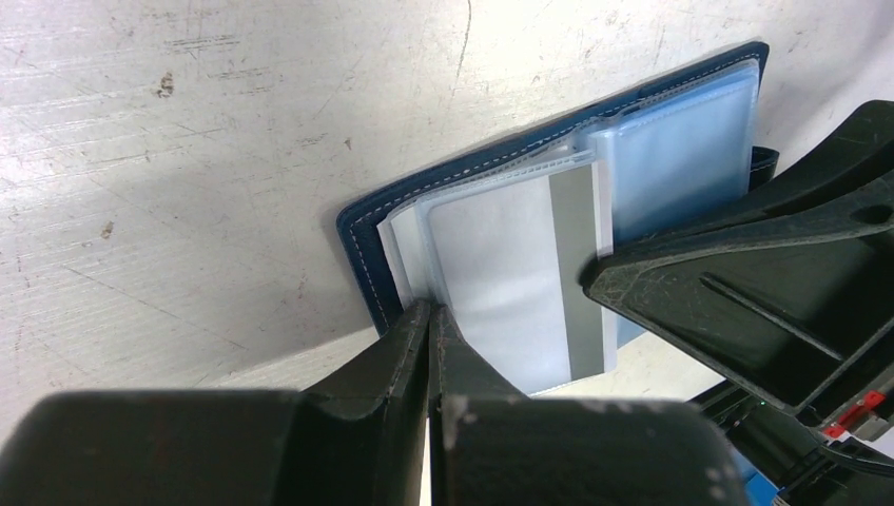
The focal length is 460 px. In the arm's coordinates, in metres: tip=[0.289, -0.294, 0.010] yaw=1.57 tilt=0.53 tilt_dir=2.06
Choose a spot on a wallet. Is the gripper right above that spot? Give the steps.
Wallet: at (475, 237)
Where the gripper would land: (422, 301)
Offset right in the image ≈ 0.015 m
Offset up in the image ≈ 0.026 m
Image right, in the arm's axes = (cos(yaw), sin(yaw)) = (cos(1.57), sin(1.57)) = (0.001, 1.000)
Image up, in the arm's axes = (-sin(yaw), cos(yaw)) = (-1.000, 0.001)
Move = offset right · image right + offset up · image up = 0.015 · (0.001, 1.000) + 0.026 · (-1.000, 0.001) = (-0.026, 0.015) m
Target = tip + move = (0.289, -0.294) + (-0.026, 0.015) = (0.263, -0.279) m
Distance to move = √((-0.026)² + 0.015²) = 0.030 m
Lined up (within 0.02 m)? 0.030 ≥ 0.02, so no
